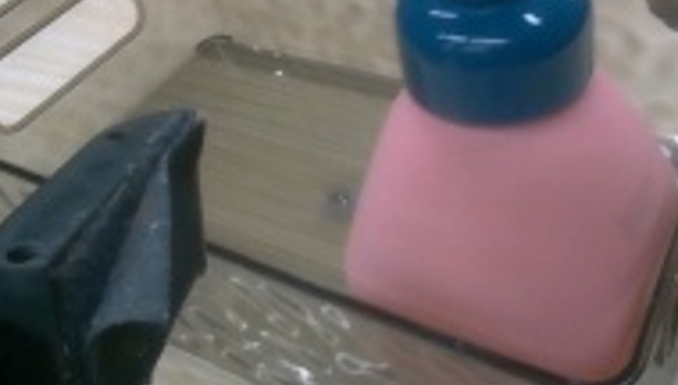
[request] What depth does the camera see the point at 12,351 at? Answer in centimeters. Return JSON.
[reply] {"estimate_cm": 7.0}
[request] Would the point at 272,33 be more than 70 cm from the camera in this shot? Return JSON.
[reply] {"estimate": false}
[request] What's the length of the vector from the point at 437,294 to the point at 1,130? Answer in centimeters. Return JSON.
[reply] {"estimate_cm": 22.3}
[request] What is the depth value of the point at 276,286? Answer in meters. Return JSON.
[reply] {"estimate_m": 0.182}
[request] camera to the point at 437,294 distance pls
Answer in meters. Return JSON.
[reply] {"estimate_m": 0.161}
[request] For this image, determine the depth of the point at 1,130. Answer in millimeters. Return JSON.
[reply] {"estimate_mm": 317}
